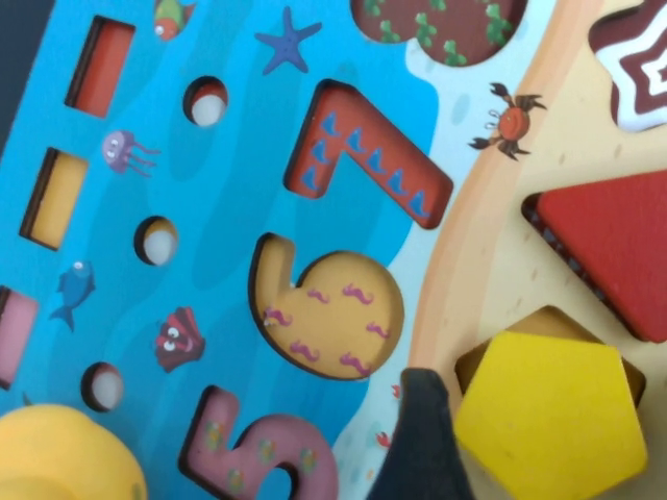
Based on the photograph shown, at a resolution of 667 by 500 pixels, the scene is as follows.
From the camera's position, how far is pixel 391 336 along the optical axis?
0.416 feet

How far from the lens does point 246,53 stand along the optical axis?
13.6 cm

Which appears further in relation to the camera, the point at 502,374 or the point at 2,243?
the point at 2,243

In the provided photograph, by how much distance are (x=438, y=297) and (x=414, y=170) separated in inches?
1.01

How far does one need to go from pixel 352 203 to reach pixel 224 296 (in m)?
0.03

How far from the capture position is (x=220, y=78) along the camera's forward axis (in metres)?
0.14

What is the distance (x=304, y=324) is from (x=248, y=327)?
0.46 inches

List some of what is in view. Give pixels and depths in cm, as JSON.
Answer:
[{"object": "flat yellow wooden pentagon", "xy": [552, 411], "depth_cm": 10.4}]

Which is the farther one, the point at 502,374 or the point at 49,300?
the point at 49,300

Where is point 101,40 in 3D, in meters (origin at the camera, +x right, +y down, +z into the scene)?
(-0.054, -0.050, 0.149)

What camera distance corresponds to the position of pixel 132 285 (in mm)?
140

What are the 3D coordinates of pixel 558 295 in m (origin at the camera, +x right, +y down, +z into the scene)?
(0.041, 0.007, 0.116)

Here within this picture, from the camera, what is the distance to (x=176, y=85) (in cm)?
14.1

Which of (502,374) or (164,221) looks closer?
(502,374)

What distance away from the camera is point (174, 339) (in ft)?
0.45

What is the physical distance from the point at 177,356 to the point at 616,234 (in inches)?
3.52

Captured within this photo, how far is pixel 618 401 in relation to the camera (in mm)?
102

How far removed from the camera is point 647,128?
115 mm
